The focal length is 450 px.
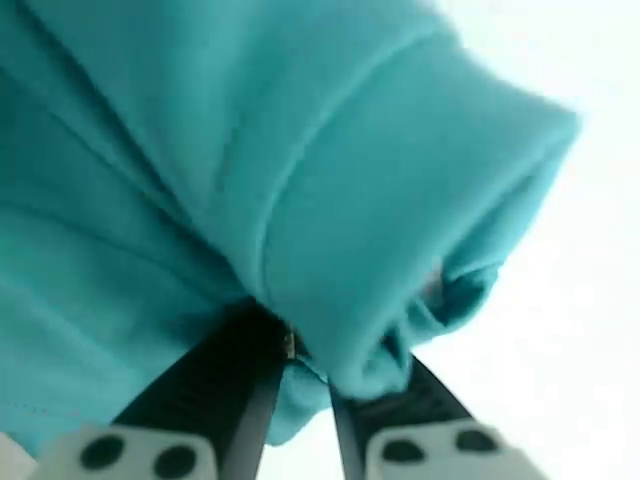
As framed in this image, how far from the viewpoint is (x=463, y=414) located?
0.278 feet

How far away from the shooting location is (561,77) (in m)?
0.094

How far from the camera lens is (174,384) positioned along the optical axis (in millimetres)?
91

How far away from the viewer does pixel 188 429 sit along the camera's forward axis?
0.263 ft

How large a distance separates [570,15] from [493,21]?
15mm

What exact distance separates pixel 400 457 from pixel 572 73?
0.082 metres

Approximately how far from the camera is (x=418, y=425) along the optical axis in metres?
0.082

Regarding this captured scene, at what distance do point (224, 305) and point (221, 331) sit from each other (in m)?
0.010

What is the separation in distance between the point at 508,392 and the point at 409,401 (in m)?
0.062

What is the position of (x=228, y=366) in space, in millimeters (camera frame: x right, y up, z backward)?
(-22, -27, -98)

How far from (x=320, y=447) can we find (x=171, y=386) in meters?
0.072

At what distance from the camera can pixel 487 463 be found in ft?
0.233

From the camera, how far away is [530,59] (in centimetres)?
9.3

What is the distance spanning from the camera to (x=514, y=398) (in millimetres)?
137

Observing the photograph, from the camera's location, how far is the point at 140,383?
126 millimetres

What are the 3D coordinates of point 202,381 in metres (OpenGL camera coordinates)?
(-0.026, -0.029, -0.093)

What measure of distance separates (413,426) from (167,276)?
0.069 m

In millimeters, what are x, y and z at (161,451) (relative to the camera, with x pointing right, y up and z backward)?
(-27, -33, -71)
